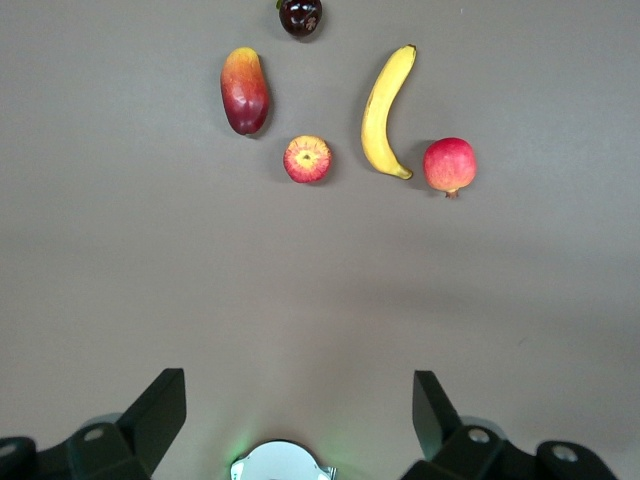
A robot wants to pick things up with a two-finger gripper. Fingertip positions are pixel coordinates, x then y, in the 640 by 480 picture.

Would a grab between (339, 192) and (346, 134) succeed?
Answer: No

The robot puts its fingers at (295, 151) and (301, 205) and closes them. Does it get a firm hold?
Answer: No

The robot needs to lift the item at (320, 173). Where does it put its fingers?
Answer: [[305, 188], [311, 129]]

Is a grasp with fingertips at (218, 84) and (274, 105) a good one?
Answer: Yes

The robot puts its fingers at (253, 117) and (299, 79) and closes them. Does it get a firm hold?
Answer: No

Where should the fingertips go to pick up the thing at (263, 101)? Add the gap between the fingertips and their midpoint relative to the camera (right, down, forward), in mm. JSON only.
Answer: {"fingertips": [[218, 99], [274, 87]], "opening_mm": 86, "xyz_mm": [-115, -225, 576]}

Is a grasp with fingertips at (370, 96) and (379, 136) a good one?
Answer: No

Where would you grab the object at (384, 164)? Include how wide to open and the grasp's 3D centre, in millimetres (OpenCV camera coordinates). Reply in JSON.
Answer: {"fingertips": [[355, 117], [394, 115]], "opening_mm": 60, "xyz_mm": [79, -195, 591]}

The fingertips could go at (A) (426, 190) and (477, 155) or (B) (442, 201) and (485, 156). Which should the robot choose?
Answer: A

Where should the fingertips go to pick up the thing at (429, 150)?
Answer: [[432, 191], [460, 135]]

